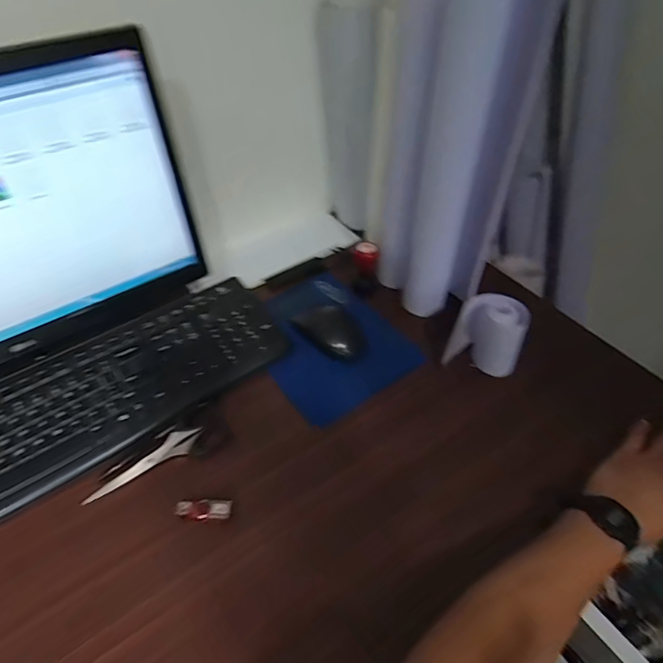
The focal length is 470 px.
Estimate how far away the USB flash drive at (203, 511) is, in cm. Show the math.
Edge pixels: (174, 510), (232, 510)
Actual size ≈ 5.6 cm
Apparent size = 232 − 174 = 58 px
Depth = focal length × actual size / apparent size = 470 × 5.6 / 58 = 45.4 cm
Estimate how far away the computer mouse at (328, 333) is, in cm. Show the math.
Edge pixels: (304, 312), (358, 358)
Actual size ≈ 9.2 cm
Apparent size = √((358 − 304)² + (358 − 312)²) = 71 px
Depth = focal length × actual size / apparent size = 470 × 9.2 / 71 = 60.9 cm
